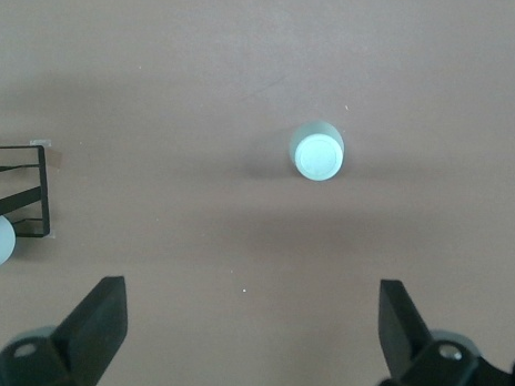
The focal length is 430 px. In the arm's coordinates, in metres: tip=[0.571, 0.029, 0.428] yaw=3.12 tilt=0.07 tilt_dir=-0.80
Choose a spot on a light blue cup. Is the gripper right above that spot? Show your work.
Light blue cup: pixel (316, 143)
Going straight down, the gripper lands at: (290, 155)
Offset right in the image ≈ 0.033 m
Offset up in the image ≈ 0.025 m
Image right, in the arm's axes = (cos(yaw), sin(yaw)) = (cos(3.12), sin(3.12)) = (-1.000, 0.022)
Image up, in the arm's axes = (-sin(yaw), cos(yaw)) = (-0.022, -1.000)
Move = offset right * image right + offset up * image up = 0.033 * (-1.000, 0.022) + 0.025 * (-0.022, -1.000) = (-0.034, -0.024) m
Goal = tip + move = (0.571, 0.029) + (-0.034, -0.024) = (0.537, 0.005) m
Distance to move = sqrt((-0.034)^2 + (-0.024)^2) = 0.042 m
Lined up (within 0.02 m)? 0.042 >= 0.02, so no
